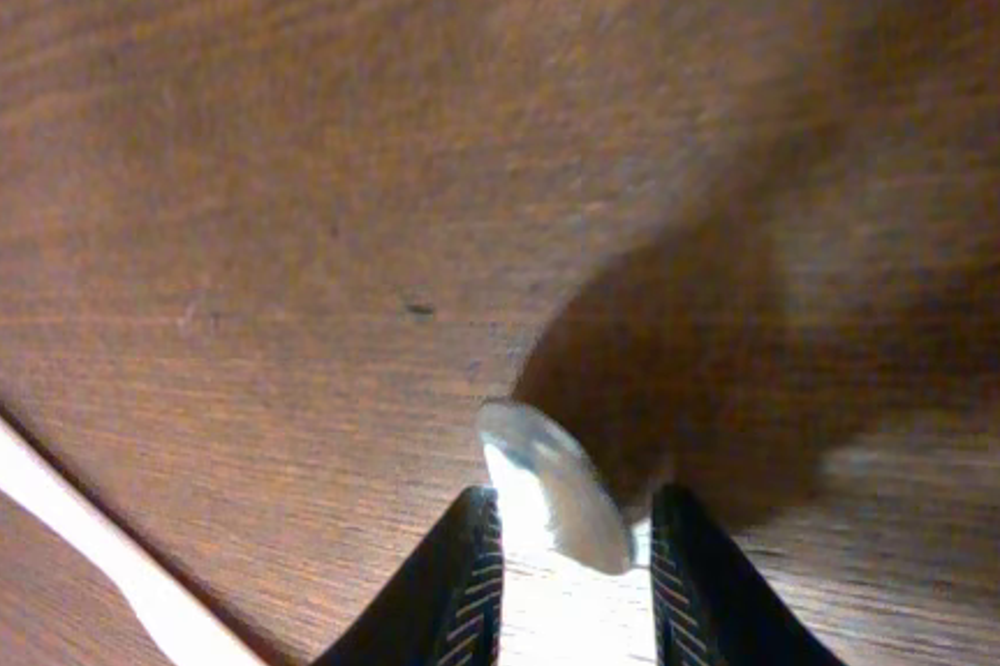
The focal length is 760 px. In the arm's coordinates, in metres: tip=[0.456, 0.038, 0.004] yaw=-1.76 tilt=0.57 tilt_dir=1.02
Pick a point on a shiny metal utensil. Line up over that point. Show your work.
Shiny metal utensil: pixel (547, 477)
Going straight down, the gripper lands at: (595, 504)
Error right in the picture ≈ -0.007 m
Error up in the picture ≈ 0.003 m
Picture right, in the arm's axes = (cos(yaw), sin(yaw)) = (cos(-1.76), sin(-1.76)) = (-0.188, -0.982)
Picture up, in the arm's axes = (-sin(yaw), cos(yaw)) = (0.982, -0.188)
Move = error right × picture right + error up × picture up = -0.007 × (-0.188, -0.982) + 0.003 × (0.982, -0.188) = (0.004, 0.006) m
New position = tip + move = (0.456, 0.038) + (0.004, 0.006) = (0.460, 0.044) m
Distance to move = √(0.004² + 0.006²) = 0.007 m
Lined up already (within 0.02 m)? 0.007 < 0.02, so yes
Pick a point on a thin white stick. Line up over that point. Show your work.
Thin white stick: pixel (38, 489)
Going straight down, the gripper lands at: (595, 504)
Error right in the picture ≈ -0.164 m
Error up in the picture ≈ -0.053 m
Picture right, in the arm's axes = (cos(yaw), sin(yaw)) = (cos(-1.76), sin(-1.76)) = (-0.188, -0.982)
Picture up, in the arm's axes = (-sin(yaw), cos(yaw)) = (0.982, -0.188)
Move = error right × picture right + error up × picture up = -0.164 × (-0.188, -0.982) + (-0.053) × (0.982, -0.188) = (-0.021, 0.171) m
New position = tip + move = (0.456, 0.038) + (-0.021, 0.171) = (0.435, 0.209) m
Distance to move = √((-0.021)² + 0.171²) = 0.172 m
Lined up already (within 0.02 m)? 0.172 ≥ 0.02, so no
